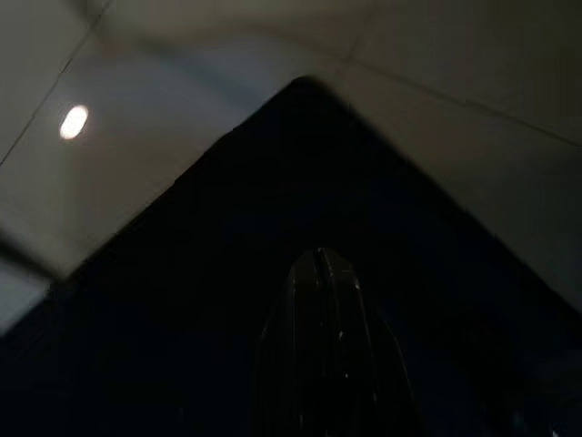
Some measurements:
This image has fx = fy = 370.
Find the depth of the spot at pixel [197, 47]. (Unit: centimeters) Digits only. 82.5
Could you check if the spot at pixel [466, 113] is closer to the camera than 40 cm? No.
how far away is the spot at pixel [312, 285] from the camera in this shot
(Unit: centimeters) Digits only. 8.4
